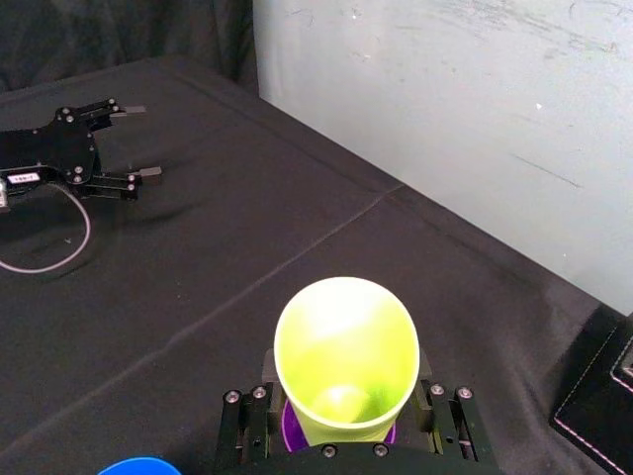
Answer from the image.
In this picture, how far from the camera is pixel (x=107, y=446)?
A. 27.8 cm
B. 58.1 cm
A
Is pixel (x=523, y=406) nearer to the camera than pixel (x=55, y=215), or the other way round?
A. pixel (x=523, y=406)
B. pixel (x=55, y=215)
A
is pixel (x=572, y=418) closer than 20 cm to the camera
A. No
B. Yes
A
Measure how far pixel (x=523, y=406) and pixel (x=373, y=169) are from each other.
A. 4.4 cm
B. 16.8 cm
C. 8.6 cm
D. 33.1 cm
D
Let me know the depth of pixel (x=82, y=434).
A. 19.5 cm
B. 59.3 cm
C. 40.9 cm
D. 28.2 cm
D
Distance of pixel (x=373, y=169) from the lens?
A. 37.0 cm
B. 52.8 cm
B
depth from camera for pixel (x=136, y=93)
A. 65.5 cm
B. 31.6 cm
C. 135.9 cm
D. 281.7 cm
A
